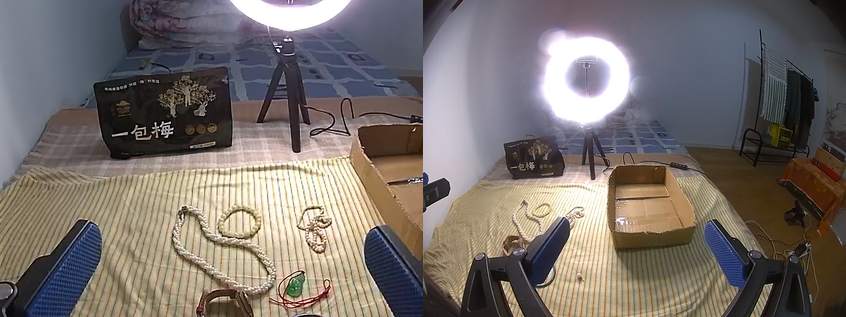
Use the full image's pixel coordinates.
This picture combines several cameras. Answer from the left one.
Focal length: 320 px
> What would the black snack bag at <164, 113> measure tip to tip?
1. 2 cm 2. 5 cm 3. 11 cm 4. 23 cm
4
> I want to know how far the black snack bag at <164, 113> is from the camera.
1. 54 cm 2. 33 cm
1
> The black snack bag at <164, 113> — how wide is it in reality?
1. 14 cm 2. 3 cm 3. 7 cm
1
